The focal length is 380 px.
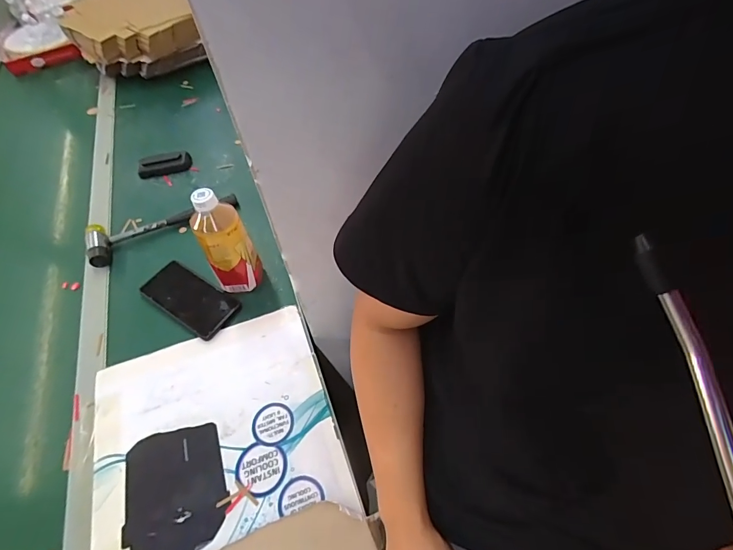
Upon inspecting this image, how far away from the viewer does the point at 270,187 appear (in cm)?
35.4

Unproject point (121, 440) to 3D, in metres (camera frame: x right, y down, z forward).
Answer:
(-0.328, 0.222, 0.514)

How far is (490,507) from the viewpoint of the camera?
362 millimetres

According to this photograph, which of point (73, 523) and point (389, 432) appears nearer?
point (389, 432)

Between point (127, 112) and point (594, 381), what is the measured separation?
44.43 inches

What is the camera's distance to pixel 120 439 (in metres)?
0.515

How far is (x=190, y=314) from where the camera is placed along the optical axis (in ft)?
2.014

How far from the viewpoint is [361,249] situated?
0.297 m

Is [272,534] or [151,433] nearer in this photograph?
[272,534]

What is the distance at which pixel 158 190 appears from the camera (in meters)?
0.807

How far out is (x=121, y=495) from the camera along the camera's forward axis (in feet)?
1.563

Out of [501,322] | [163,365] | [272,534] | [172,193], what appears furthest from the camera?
[172,193]

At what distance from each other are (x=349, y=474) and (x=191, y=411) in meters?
0.236

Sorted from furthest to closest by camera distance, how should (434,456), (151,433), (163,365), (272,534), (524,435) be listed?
1. (163,365)
2. (151,433)
3. (272,534)
4. (434,456)
5. (524,435)

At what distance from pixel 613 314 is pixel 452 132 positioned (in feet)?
0.519

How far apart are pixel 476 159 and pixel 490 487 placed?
0.287 metres

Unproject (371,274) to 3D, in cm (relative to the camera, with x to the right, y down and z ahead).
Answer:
(0.4, 0.0, 30.0)

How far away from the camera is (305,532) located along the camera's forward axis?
1.445ft

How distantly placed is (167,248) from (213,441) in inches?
14.53

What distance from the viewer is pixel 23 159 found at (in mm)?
1100

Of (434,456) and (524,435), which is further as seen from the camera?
(434,456)

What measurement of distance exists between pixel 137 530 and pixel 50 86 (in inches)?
51.42

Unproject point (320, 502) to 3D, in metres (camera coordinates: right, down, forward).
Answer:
(-0.054, 0.267, 0.451)
